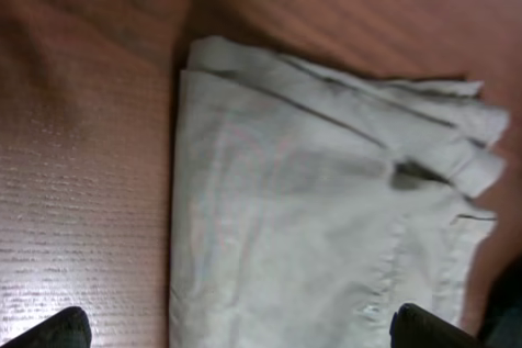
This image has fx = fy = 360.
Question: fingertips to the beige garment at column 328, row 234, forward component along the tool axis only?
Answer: Something like 14.4 cm.

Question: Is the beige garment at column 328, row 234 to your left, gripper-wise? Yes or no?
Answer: no

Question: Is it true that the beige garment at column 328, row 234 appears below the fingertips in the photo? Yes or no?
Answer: No.

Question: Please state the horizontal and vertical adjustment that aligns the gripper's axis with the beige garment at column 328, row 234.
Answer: You'd move 6.2 cm right and 6.2 cm down.

